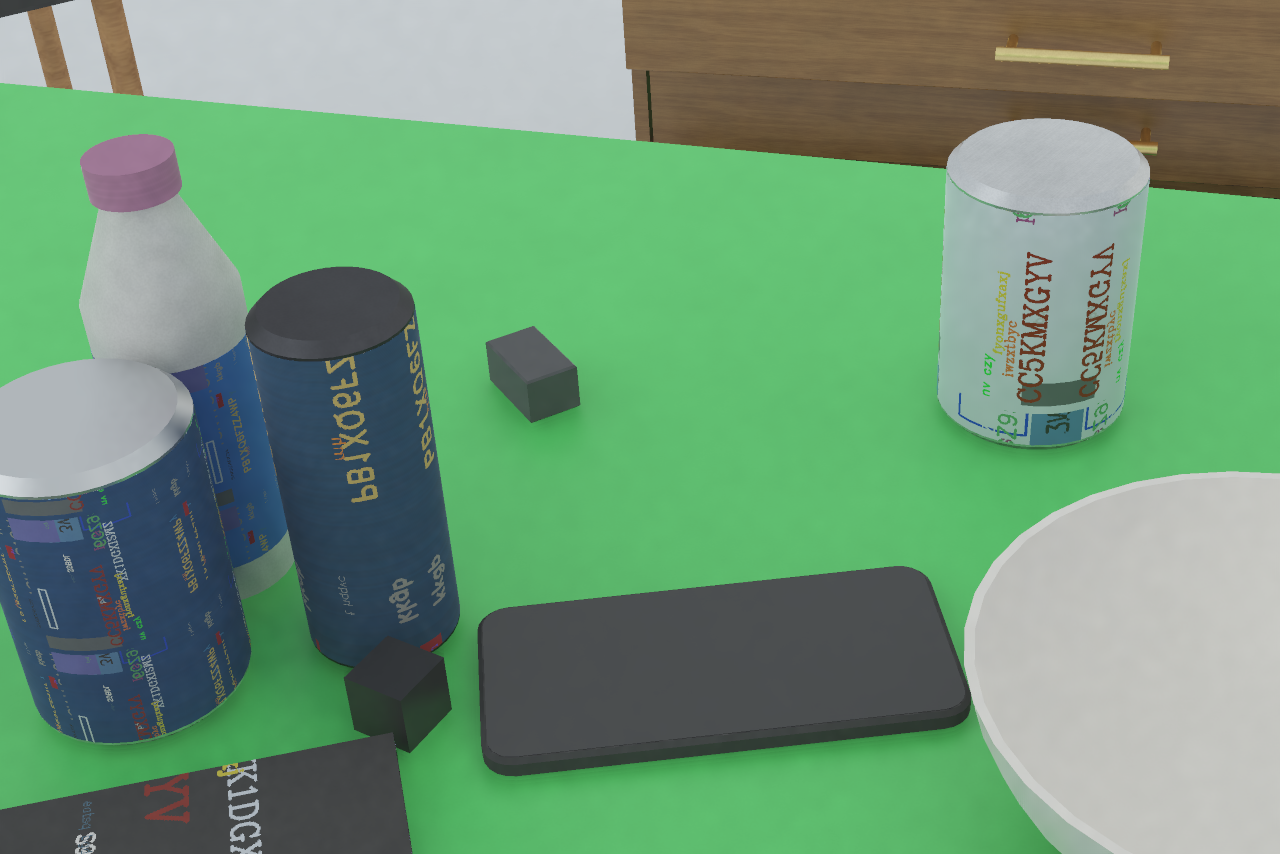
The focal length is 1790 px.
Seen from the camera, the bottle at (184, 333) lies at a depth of 58.9 cm.
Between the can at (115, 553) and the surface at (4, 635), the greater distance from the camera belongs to the surface at (4, 635).
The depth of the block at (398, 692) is 57.3 cm.
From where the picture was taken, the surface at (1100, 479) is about 68.2 cm away.
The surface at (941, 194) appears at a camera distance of 87.8 cm.
